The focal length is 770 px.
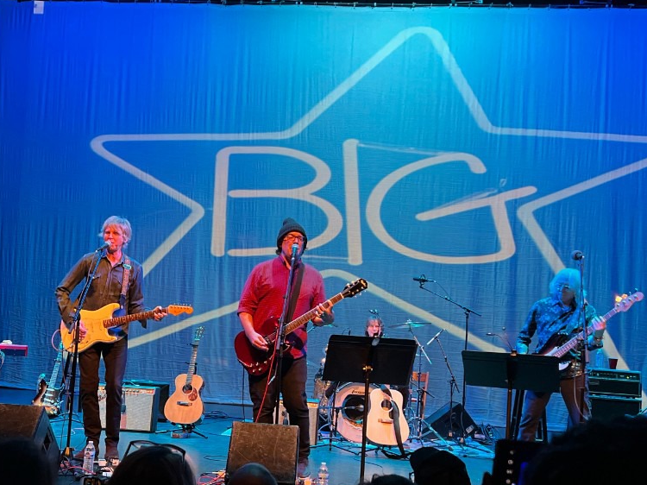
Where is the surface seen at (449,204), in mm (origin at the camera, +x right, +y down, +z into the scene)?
(1744, -527, 11083)

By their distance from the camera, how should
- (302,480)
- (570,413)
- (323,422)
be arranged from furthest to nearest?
(323,422)
(570,413)
(302,480)

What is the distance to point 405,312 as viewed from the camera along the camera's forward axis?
10.9 meters

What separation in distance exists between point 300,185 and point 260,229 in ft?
2.80

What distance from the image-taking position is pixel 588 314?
8.92 metres

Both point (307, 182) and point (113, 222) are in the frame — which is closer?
point (113, 222)

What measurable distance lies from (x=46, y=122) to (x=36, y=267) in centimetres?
219

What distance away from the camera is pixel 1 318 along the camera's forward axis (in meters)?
11.0

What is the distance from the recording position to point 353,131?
445 inches

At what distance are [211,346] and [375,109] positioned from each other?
412 centimetres

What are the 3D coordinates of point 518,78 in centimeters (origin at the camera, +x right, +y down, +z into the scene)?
(270, -228, 1128)

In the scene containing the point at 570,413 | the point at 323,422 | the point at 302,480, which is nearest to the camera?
the point at 302,480

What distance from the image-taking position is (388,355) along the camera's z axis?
20.2ft

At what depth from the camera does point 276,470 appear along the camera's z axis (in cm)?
529

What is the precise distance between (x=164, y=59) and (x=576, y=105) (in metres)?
5.92

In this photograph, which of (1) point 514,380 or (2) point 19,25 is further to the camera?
(2) point 19,25

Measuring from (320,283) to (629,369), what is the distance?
5.44 metres

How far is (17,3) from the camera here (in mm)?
11729

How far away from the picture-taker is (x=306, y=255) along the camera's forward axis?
11169mm

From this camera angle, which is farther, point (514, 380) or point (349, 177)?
point (349, 177)

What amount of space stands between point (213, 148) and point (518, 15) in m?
4.68

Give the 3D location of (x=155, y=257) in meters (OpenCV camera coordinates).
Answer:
(-2.45, 0.22, 11.18)

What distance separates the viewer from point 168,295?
438 inches
